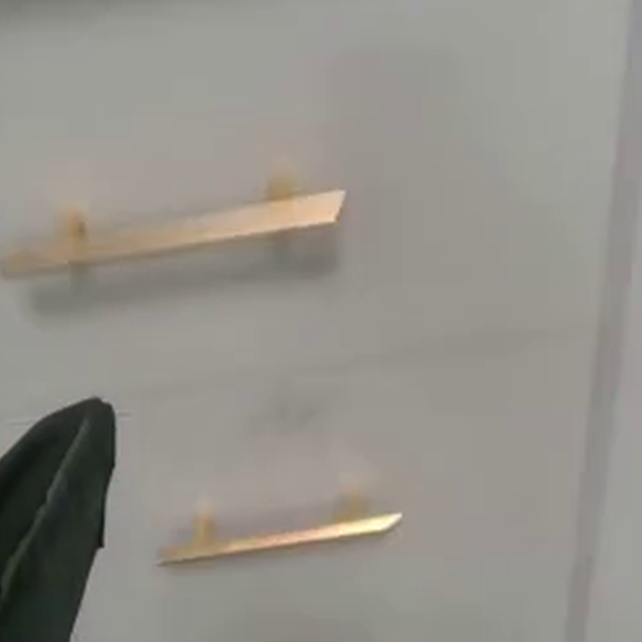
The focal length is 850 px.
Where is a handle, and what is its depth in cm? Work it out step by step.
Position in the image: (290, 215)
Edge pixels: (1, 256), (343, 196)
Span in the image = sqrt((343 - 1)^2 + (256 - 196)^2) = 347 px
Actual span ≈ 15.4 cm
Distance from the camera = focal length * actual span / span in the image = 850 * 15.4 / 347 = 37.7 cm
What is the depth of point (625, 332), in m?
0.454
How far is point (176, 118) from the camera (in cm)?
34.1
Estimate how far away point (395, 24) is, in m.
0.323
